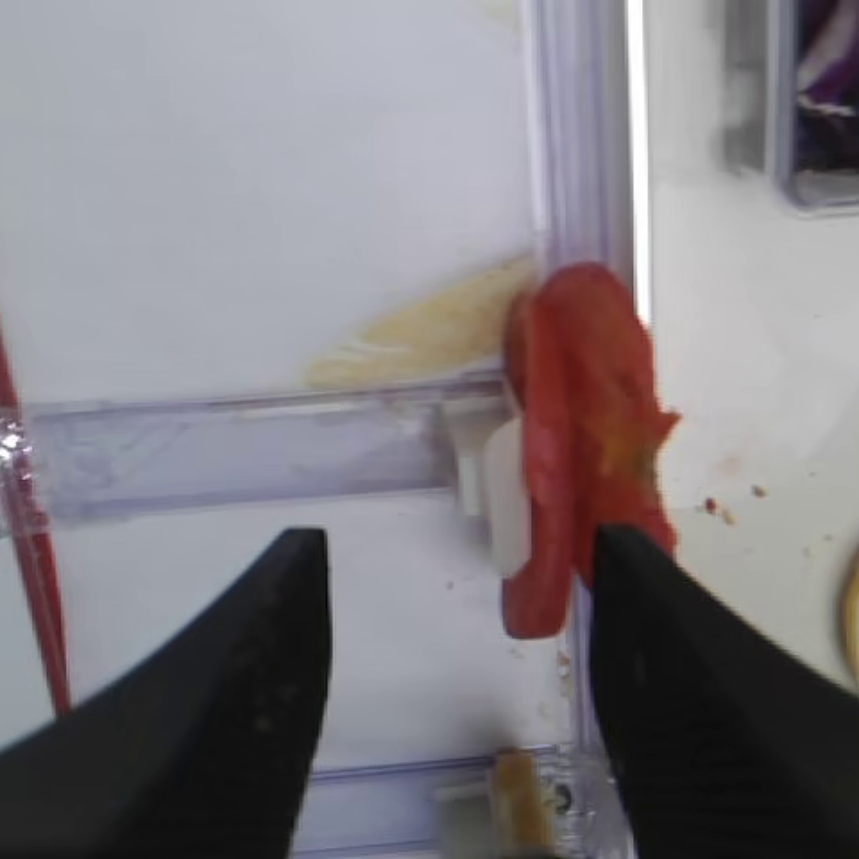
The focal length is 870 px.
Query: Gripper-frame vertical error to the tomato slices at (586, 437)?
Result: Move the gripper 2.3 centimeters down.
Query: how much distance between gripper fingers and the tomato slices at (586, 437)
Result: Looks like 10.8 centimeters.
